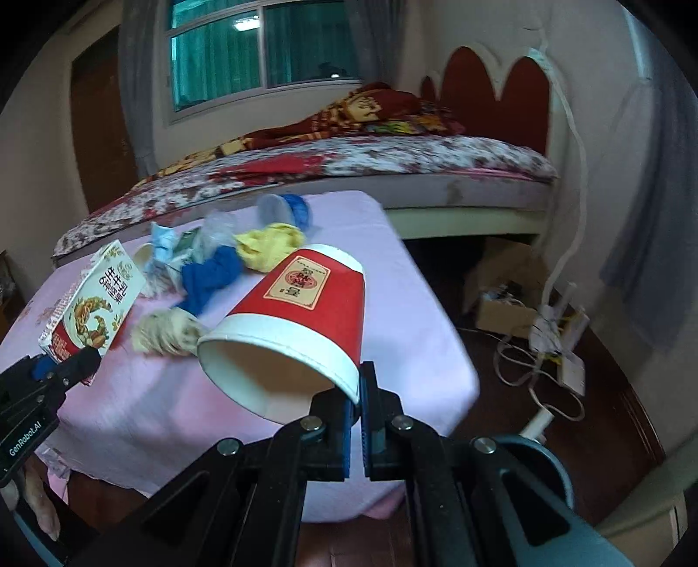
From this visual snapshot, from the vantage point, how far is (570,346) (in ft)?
2.10

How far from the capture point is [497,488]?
4.4cm

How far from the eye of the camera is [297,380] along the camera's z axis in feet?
0.41

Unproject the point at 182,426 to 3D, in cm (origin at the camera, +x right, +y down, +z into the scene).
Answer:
(-14.5, 10.7, 17.7)

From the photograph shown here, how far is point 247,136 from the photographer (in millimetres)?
1276

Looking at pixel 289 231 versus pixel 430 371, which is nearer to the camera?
pixel 430 371

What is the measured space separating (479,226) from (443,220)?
5.64 inches

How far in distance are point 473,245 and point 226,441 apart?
108.5 centimetres

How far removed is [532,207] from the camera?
73.3 cm

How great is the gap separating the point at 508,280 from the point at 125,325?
1139mm

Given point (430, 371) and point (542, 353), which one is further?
point (542, 353)

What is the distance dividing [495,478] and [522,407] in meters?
0.73

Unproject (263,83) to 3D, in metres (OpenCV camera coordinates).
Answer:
(-0.674, -1.660, 1.468)

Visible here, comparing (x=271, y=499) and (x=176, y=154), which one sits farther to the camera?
(x=176, y=154)

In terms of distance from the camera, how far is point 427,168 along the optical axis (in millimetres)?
638

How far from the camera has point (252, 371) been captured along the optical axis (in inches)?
4.84

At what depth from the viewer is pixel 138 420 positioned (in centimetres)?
17.4

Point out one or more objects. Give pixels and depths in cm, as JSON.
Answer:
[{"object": "red paper cup", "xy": [301, 319], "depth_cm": 9.7}, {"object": "bed", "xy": [349, 166], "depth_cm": 61.0}, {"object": "beige wad", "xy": [164, 334], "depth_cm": 20.6}, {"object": "cardboard box", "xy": [502, 301], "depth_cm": 75.3}]
